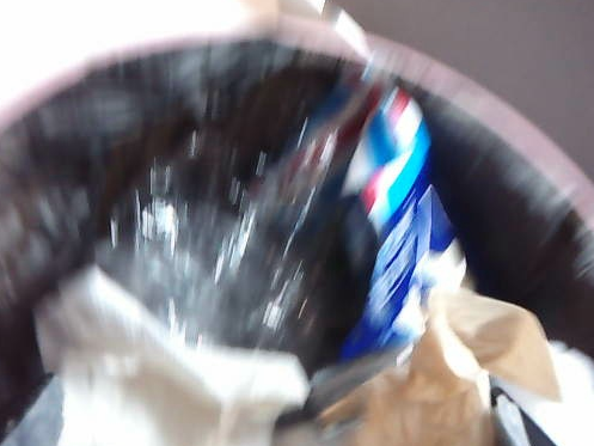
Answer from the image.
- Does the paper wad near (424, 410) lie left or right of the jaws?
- That's right.
